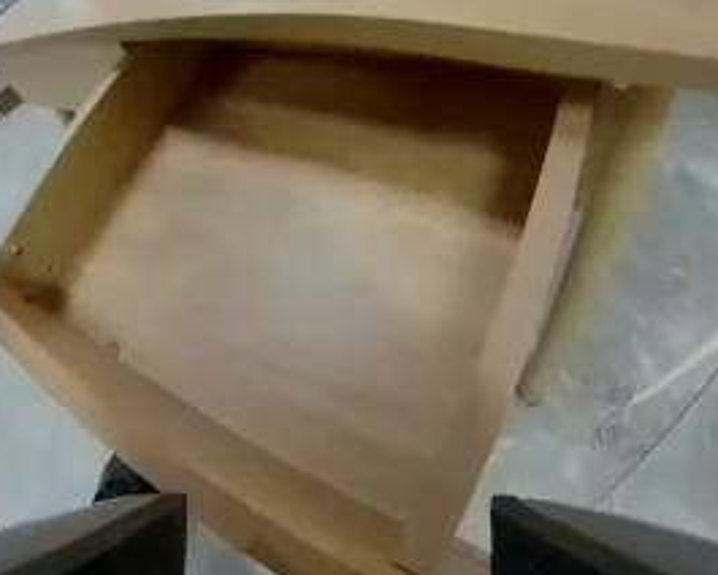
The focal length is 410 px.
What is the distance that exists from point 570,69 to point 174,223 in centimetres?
26.4

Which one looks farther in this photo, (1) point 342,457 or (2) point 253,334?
(2) point 253,334

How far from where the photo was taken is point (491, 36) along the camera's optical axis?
14.2 cm

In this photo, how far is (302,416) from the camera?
0.210 meters

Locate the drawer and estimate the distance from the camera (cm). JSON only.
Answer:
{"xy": [307, 253], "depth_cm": 24.8}

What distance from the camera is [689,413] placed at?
17.90 inches

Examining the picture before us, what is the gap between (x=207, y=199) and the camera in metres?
0.286

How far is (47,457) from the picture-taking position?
0.538 metres

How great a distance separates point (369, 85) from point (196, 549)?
1.833ft

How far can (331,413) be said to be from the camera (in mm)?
207

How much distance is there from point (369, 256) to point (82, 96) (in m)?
0.420

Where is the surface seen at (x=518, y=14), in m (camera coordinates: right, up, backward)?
(0.066, 0.110, -0.145)

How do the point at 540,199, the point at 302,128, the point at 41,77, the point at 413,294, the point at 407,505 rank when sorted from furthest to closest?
the point at 41,77
the point at 302,128
the point at 413,294
the point at 407,505
the point at 540,199

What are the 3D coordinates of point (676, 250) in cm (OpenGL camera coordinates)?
(51.8, 6.3, -58.2)

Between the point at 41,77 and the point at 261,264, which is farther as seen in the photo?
the point at 41,77

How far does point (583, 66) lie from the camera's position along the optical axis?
136 mm

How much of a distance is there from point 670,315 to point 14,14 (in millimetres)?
1048

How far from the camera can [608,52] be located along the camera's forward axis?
0.129 metres
